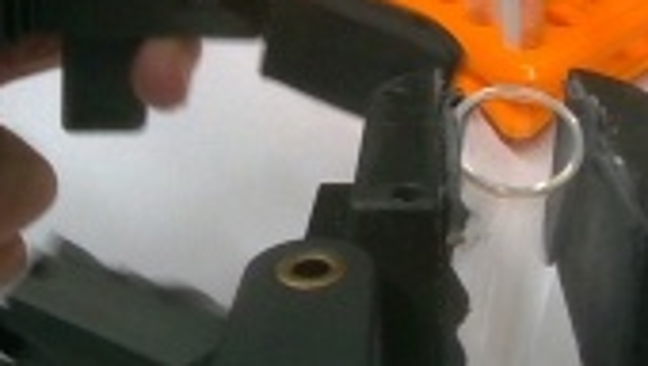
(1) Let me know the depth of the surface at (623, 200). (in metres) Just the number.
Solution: 0.073
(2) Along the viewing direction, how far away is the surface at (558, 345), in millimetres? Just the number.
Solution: 273
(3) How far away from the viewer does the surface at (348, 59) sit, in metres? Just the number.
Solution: 0.170
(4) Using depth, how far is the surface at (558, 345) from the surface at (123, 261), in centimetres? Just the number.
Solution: 16.7
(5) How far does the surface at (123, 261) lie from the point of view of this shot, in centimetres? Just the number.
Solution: 33.5
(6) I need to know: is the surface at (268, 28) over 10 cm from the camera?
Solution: yes
